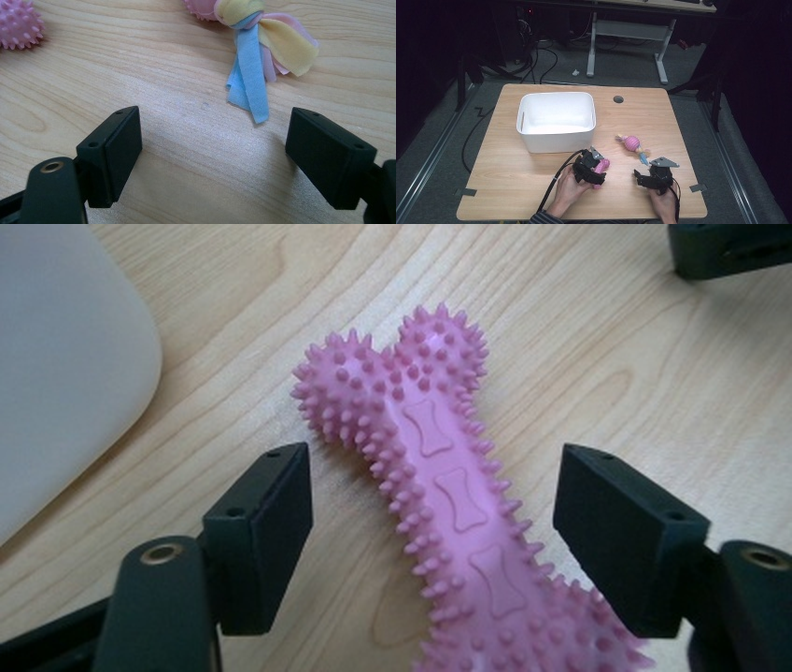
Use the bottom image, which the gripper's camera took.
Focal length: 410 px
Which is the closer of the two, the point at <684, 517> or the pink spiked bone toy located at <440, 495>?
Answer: the point at <684, 517>
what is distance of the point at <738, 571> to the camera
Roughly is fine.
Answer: 6 cm
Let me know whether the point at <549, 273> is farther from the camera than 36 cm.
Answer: no
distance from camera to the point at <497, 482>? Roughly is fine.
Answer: 9 cm
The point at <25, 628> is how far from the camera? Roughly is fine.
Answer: 11 cm
